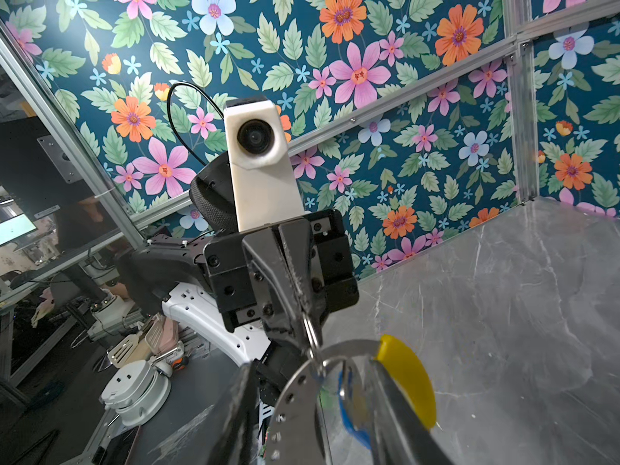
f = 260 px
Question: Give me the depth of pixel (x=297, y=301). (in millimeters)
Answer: The camera is 118 millimeters from pixel (x=297, y=301).

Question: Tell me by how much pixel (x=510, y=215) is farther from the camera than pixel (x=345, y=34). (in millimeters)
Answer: Close to 133 millimeters.

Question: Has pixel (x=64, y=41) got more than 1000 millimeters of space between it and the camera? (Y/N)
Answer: N

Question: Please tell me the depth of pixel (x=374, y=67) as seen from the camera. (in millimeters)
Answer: 612 millimeters, roughly.

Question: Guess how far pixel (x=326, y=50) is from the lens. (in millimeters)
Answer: 586 millimeters or so.

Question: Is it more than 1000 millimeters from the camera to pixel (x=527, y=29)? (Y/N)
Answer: N

